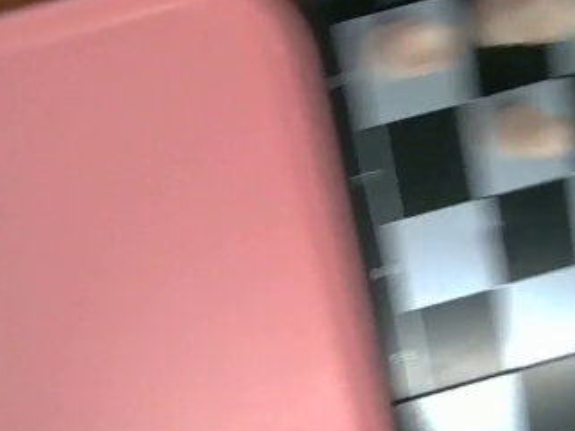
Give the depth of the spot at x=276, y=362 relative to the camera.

0.245 metres

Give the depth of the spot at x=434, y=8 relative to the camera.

0.214 metres

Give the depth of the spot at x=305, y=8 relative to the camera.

0.210 metres

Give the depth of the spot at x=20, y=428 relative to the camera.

0.239 metres

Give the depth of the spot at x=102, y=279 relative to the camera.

0.232 metres

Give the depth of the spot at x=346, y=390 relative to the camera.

0.250 metres

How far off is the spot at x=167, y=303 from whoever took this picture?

0.236 metres

